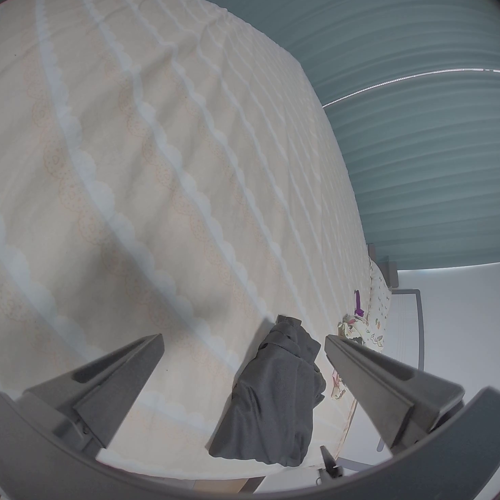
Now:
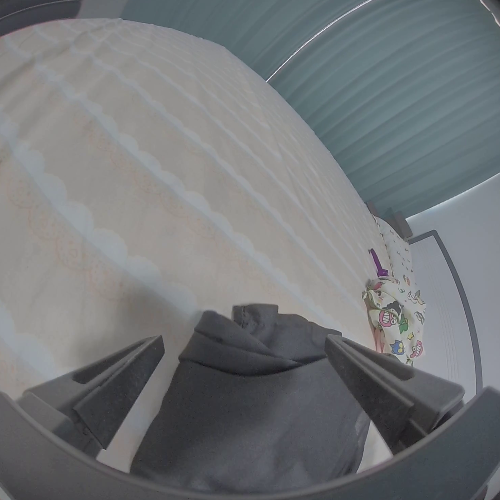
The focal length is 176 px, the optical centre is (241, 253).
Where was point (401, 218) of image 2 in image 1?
[393, 268]
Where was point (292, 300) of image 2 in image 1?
[300, 317]
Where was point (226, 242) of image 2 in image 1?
[282, 277]
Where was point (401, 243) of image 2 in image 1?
[385, 290]
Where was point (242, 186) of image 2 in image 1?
[296, 239]
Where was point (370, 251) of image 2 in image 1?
[355, 291]
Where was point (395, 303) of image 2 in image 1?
[360, 338]
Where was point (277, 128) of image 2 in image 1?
[323, 178]
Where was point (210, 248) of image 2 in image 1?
[276, 280]
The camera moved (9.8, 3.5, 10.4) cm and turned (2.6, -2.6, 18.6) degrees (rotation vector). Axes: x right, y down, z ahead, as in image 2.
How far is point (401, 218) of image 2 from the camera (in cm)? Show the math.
Same point in image 1: (393, 268)
Lens distortion: too large to triangulate
Estimated depth ~ 127.6 cm
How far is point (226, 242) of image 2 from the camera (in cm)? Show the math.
Same point in image 1: (282, 277)
Lens distortion: small
Without the rotation = (282, 277) rotated by (-2.6, 2.6, -18.6) degrees = (298, 269)
Shift in x = 298 - 226 = 72 px
Pixels from centre = 298 - 241 = 57 px
Depth = (focal length * move right - pixels from centre * move ahead) / shift = (176 * 9.8 - 57 * 10.4) / 72 = (1724.8 - 592.8) / 72 = 1132 / 72 = 15.7 cm
